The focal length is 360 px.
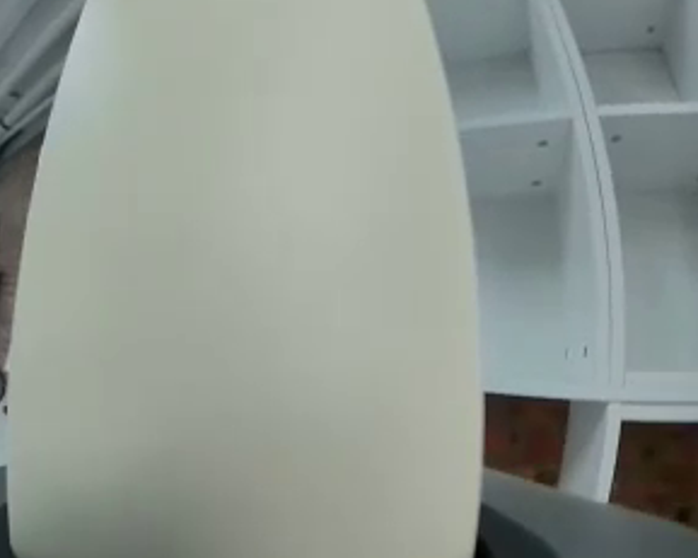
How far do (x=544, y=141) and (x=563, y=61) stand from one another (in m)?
0.113

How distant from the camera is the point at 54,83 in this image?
140.0 centimetres

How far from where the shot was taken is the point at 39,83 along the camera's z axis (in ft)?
4.599

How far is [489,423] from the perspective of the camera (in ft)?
2.194

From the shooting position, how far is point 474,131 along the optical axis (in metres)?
0.472

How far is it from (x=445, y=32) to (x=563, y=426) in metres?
0.759

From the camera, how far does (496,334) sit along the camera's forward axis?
25.07 inches

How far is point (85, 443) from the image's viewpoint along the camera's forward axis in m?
0.047

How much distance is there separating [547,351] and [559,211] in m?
0.228

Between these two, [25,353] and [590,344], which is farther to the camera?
[590,344]

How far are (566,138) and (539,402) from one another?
1.453 ft

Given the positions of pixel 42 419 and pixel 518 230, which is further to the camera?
pixel 518 230

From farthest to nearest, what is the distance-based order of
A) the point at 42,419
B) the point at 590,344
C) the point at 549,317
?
1. the point at 549,317
2. the point at 590,344
3. the point at 42,419

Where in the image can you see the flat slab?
(242, 237)

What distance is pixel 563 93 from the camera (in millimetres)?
447

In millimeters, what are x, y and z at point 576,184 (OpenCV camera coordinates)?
(307, -118, 463)

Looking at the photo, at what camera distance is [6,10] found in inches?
46.69

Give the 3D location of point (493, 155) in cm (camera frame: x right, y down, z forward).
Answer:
(21.9, -17.6, 52.6)
